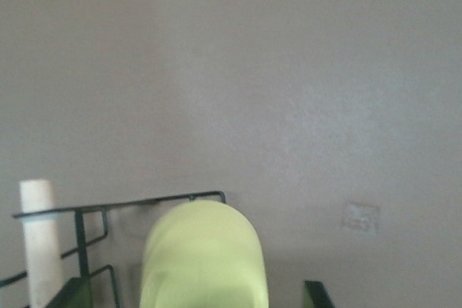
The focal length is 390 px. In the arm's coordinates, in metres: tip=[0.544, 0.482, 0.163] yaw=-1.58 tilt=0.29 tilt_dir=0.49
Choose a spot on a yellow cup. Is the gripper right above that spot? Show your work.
Yellow cup: at (203, 289)
Where the gripper would land: (199, 290)
Offset right in the picture ≈ 0.002 m
Offset up in the picture ≈ 0.000 m
Picture right, in the arm's axes = (cos(yaw), sin(yaw)) = (cos(-1.58), sin(-1.58)) = (-0.009, -1.000)
Picture up, in the arm's axes = (-sin(yaw), cos(yaw)) = (1.000, -0.009)
Move = offset right * picture right + offset up * picture up = 0.002 * (-0.009, -1.000) + 0.000 * (1.000, -0.009) = (0.000, -0.002) m
Target = tip + move = (0.544, 0.482) + (0.000, -0.002) = (0.544, 0.480) m
Length of the move = sqrt(0.000^2 + (-0.002)^2) = 0.002 m
Lined up (within 0.02 m)? 0.002 < 0.02, so yes
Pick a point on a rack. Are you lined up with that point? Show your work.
Rack: at (93, 240)
Where the gripper would land: (199, 290)
Offset right in the picture ≈ -0.129 m
Offset up in the picture ≈ 0.006 m
Picture right, in the arm's axes = (cos(yaw), sin(yaw)) = (cos(-1.58), sin(-1.58)) = (-0.009, -1.000)
Picture up, in the arm's axes = (-sin(yaw), cos(yaw)) = (1.000, -0.009)
Move = offset right * picture right + offset up * picture up = -0.129 * (-0.009, -1.000) + 0.006 * (1.000, -0.009) = (0.007, 0.129) m
Target = tip + move = (0.544, 0.482) + (0.007, 0.129) = (0.551, 0.611) m
Length of the move = sqrt(0.007^2 + 0.129^2) = 0.129 m
Lined up (within 0.02 m)? 0.129 >= 0.02, so no
